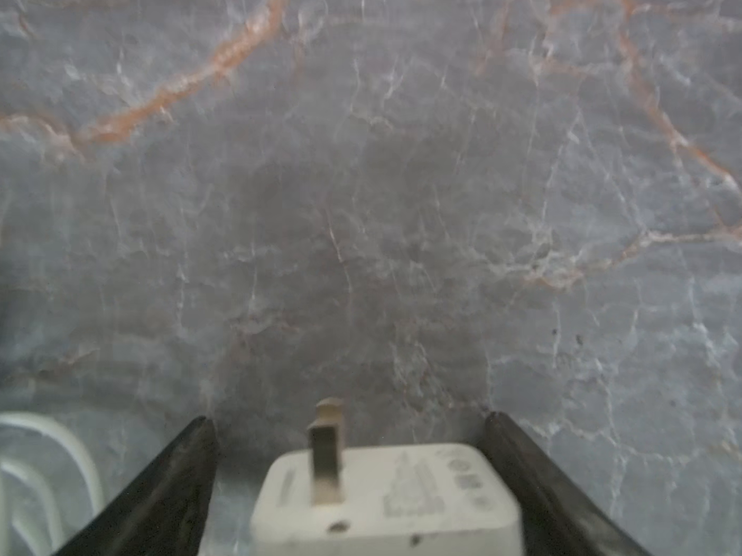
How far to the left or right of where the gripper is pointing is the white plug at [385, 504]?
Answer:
7mm right
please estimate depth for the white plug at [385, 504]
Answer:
71mm
